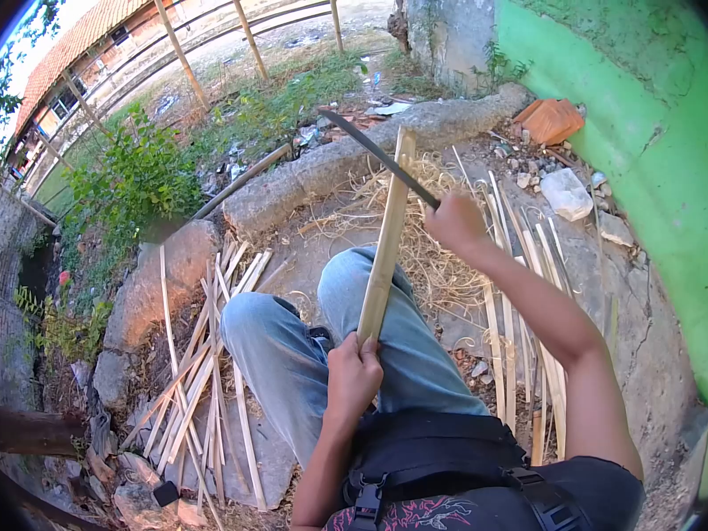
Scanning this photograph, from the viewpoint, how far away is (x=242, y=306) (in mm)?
398

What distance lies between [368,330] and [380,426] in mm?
149

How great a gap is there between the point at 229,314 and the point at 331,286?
0.172 meters

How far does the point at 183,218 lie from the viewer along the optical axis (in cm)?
124.9

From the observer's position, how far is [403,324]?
38.7 centimetres

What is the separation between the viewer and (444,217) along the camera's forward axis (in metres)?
0.384

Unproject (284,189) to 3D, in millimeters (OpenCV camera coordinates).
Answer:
(-286, -309, 1063)

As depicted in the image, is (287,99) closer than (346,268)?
No

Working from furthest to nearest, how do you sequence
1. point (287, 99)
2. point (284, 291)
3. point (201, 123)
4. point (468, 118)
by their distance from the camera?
1. point (201, 123)
2. point (287, 99)
3. point (468, 118)
4. point (284, 291)

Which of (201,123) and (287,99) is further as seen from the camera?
(201,123)

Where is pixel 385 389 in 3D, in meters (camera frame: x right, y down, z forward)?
(0.047, 0.192, 0.391)

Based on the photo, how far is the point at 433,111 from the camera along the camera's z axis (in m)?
1.161

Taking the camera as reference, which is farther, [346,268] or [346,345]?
[346,268]

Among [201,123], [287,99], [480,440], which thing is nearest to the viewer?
[480,440]

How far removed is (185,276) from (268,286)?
386 millimetres

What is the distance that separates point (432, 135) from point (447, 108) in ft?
0.759

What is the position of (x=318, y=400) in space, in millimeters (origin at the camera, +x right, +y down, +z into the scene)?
(-57, 209, 387)

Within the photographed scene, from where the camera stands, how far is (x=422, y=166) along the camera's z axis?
0.994 meters

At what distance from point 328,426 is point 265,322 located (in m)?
0.179

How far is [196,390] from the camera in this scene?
755 millimetres

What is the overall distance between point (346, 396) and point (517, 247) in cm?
88.4

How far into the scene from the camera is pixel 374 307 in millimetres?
376

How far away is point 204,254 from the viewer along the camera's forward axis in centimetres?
99.8
